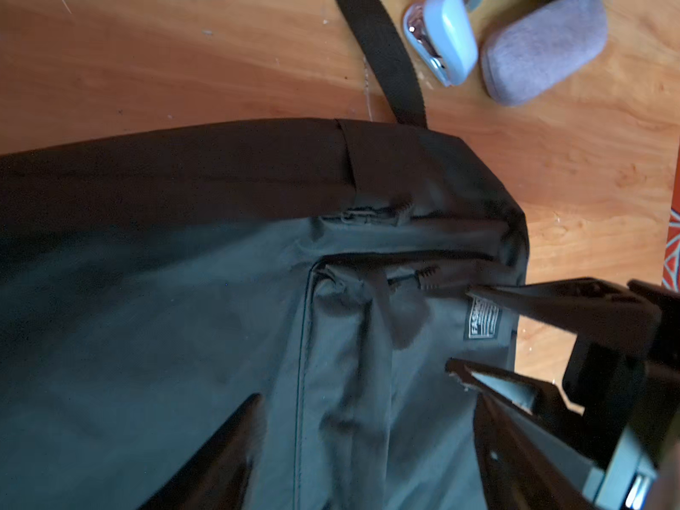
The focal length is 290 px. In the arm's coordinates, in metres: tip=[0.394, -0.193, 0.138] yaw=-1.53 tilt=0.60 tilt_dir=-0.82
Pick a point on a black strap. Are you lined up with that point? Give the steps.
Black strap: at (394, 66)
Where the gripper would land, going straight down: (291, 324)
Gap right in the picture ≈ 0.086 m
Gap up in the picture ≈ 0.169 m
Picture right, in the arm's axes = (cos(yaw), sin(yaw)) = (cos(-1.53), sin(-1.53)) = (0.041, -0.999)
Picture up, in the arm's axes = (-sin(yaw), cos(yaw)) = (0.999, 0.041)
Move = gap right · picture right + gap up · picture up = 0.086 · (0.041, -0.999) + 0.169 · (0.999, 0.041) = (0.172, -0.079) m
New position = tip + move = (0.394, -0.193) + (0.172, -0.079) = (0.566, -0.272) m
Distance to move = √(0.172² + (-0.079)²) = 0.189 m
Lined up (within 0.02 m)? 0.189 ≥ 0.02, so no
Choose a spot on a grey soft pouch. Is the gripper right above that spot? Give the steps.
Grey soft pouch: at (545, 48)
Where the gripper would land, going straight down: (291, 324)
Gap right in the picture ≈ 0.215 m
Gap up in the picture ≈ 0.196 m
Picture right, in the arm's axes = (cos(yaw), sin(yaw)) = (cos(-1.53), sin(-1.53)) = (0.041, -0.999)
Picture up, in the arm's axes = (-sin(yaw), cos(yaw)) = (0.999, 0.041)
Move = gap right · picture right + gap up · picture up = 0.215 · (0.041, -0.999) + 0.196 · (0.999, 0.041) = (0.205, -0.207) m
New position = tip + move = (0.394, -0.193) + (0.205, -0.207) = (0.599, -0.400) m
Distance to move = √(0.205² + (-0.207)²) = 0.291 m
Lined up (within 0.02 m)? 0.291 ≥ 0.02, so no
